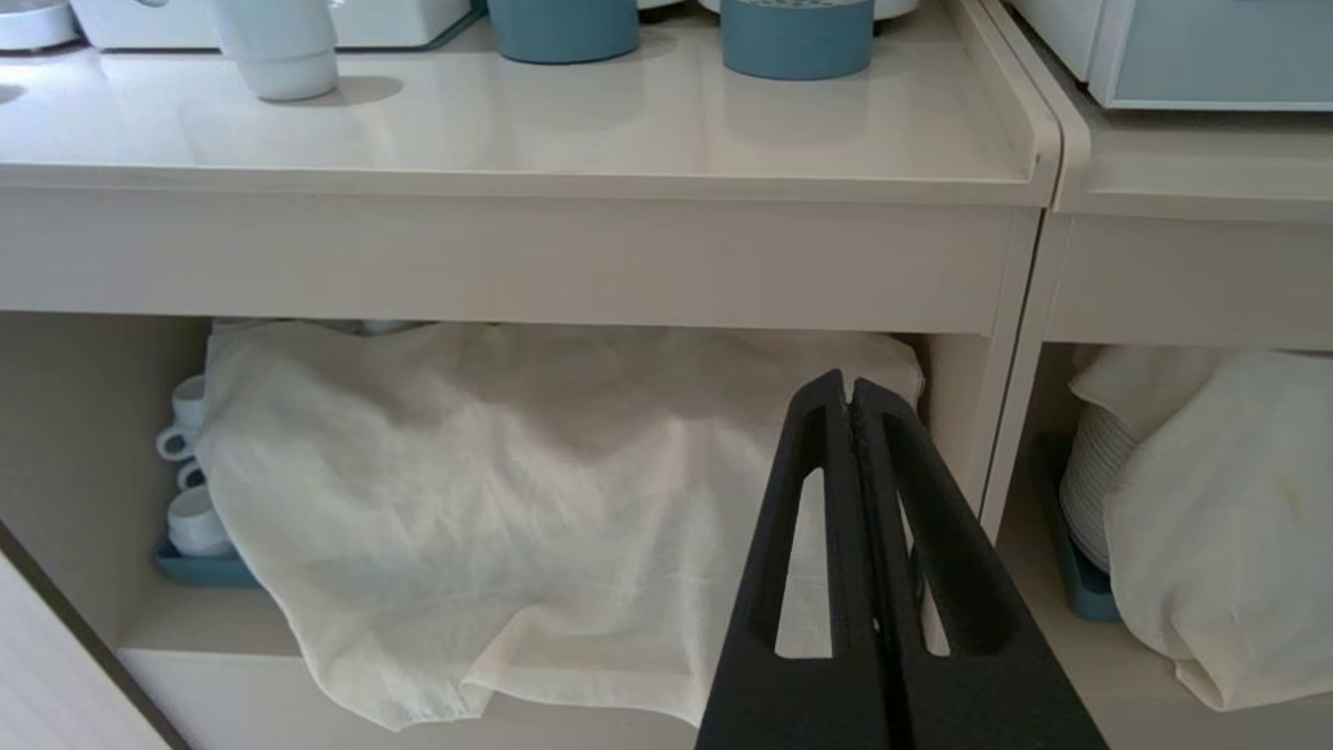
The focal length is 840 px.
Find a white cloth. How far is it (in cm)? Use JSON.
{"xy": [486, 483], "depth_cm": 77.5}
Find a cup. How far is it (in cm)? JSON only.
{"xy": [269, 9], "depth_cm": 54.9}
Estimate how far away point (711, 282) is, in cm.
52.6
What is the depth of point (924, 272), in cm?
51.4
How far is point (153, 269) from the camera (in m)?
0.539
